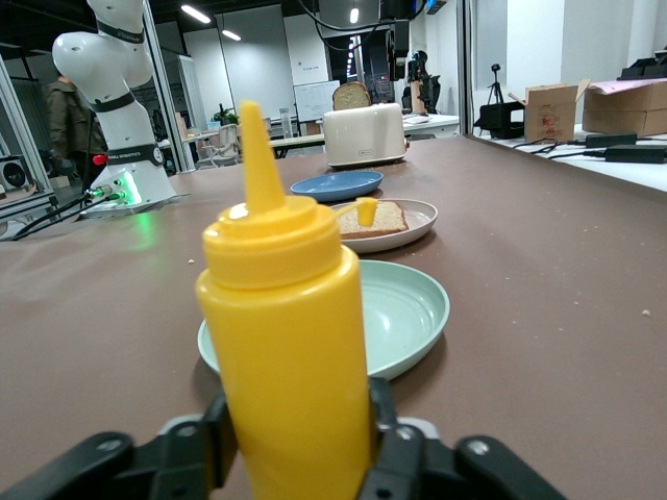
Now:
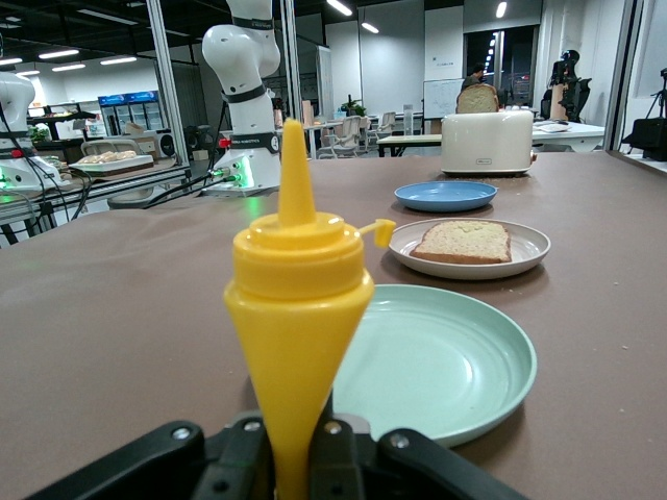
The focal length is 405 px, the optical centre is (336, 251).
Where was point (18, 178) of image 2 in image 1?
out of view
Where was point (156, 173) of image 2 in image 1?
[11, 204]
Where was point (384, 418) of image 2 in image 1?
hidden
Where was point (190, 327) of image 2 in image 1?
[114, 342]
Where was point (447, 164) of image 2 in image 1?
[333, 158]
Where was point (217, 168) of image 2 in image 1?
[95, 187]
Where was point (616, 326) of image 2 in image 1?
[498, 265]
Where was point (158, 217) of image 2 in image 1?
[36, 246]
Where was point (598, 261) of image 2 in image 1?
[475, 220]
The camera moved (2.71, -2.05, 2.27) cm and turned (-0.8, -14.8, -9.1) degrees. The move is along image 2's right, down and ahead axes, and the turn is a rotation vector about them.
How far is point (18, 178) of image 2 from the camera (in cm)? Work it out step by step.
Same point in image 1: out of view, so can't triangulate
Depth ~ 137.7 cm
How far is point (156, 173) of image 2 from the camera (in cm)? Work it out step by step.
Same point in image 1: (11, 204)
Lens distortion: small
Without the rotation = (11, 204) rotated by (0.8, 14.8, 9.1) degrees = (165, 169)
Parallax in x = 165 - 156 = 9 px, too small to triangulate
Depth ~ 185.1 cm
